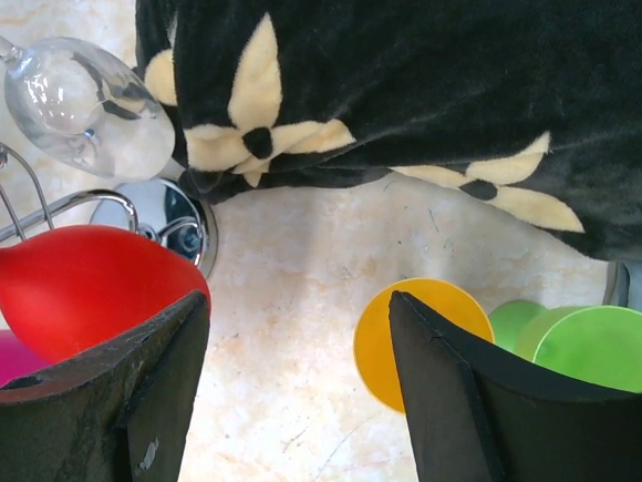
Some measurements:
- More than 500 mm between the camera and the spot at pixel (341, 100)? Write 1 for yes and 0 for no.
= 0
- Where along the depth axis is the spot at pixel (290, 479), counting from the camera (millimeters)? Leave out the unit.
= 424
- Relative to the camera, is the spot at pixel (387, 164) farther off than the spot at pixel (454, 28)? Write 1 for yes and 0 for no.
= 1
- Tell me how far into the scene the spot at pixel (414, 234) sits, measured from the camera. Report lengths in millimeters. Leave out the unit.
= 429
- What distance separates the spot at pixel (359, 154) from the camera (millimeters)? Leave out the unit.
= 338
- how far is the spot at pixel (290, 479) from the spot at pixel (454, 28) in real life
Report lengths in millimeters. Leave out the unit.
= 412
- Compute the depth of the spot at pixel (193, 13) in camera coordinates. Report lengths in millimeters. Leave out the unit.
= 300
